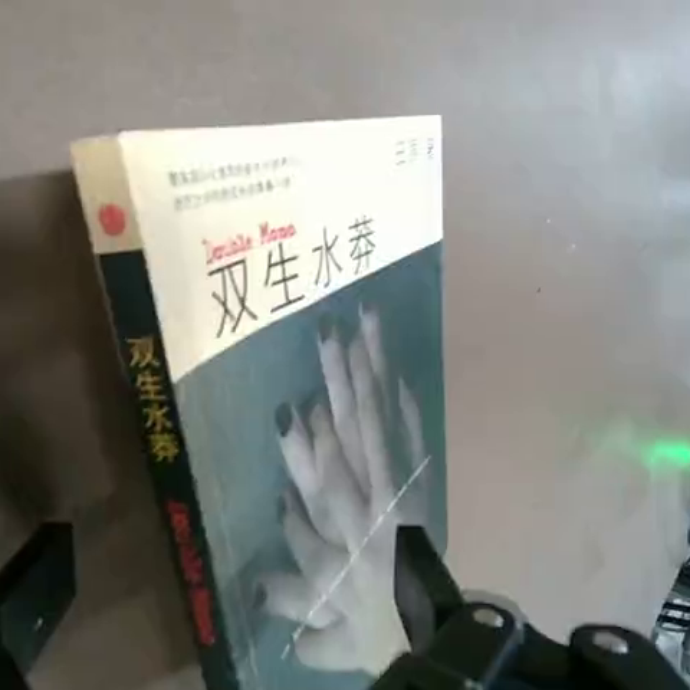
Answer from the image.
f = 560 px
In gripper-forward terms, how far away is the book at x=295, y=374 from the tips? Approx. 0.3 inches.
The gripper should point straight at the book at x=295, y=374. How far must it move in each in-plane direction? Right by 0.6 inches / up by 1.7 inches.
